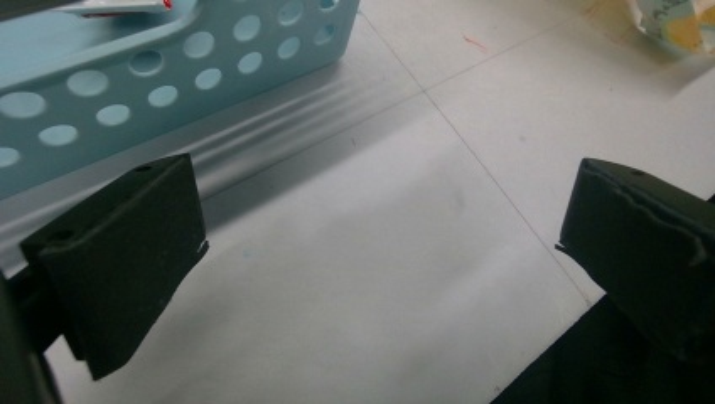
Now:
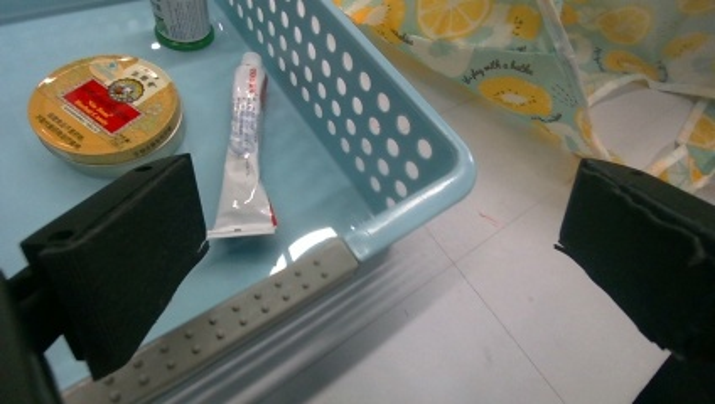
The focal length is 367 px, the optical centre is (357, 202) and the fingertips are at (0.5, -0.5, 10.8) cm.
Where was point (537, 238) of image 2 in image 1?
[537, 71]
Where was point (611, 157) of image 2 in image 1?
out of view
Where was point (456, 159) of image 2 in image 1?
out of view
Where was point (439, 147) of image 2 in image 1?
out of view
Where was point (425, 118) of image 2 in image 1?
out of view
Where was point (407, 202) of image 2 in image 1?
out of view
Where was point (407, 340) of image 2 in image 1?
[352, 173]
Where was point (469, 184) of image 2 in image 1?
out of view
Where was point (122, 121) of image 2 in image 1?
out of view
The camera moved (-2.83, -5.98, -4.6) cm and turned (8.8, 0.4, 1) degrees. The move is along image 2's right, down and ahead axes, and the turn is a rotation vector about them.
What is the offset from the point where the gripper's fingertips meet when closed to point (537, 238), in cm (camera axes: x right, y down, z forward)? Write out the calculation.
In image 1: (537, 71)
Lens distortion: small
With the camera's turn undone = (537, 71) rotated by (-8.8, -0.4, -1) degrees = (525, 129)
Shift in y = 129 - 238 = -109 px
Pixels from centre = 129 - 202 = -73 px
Depth = (focal length · move down - pixels from centre · move ahead) / shift = (367 · (-5.98) - (-73) · (-4.6)) / (-109) = (-2194.66 - 335.8) / (-109) = -2530.46 / (-109) = 23.2 cm
Right of the camera = (x - centre x) · depth / focal length = (537 - 357) · 23.2 / 367 = 11.4 cm
Down from the camera = (y - centre y) · depth / focal length = (238 - 202) · 23.2 / 367 = 2.3 cm
Offset = (right, down, depth) - fingertips = (11.4, 2.3, 23.2) - (0.5, -0.5, 10.8) = (10.9, 2.8, 12.4) cm
Between the fingers? no
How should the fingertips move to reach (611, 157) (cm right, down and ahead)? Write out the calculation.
In image 1: out of view, so can't triangulate
Estimated depth ≈ 26.3 cm
Right of the camera ≈ 18.4 cm
Down from the camera ≈ -3.2 cm
Offset = (right, down, depth) - fingertips = (18.4, -3.2, 26.3) - (0.5, -0.5, 10.8) = (17.9, -2.7, 15.5) cm
Between the fingers? no
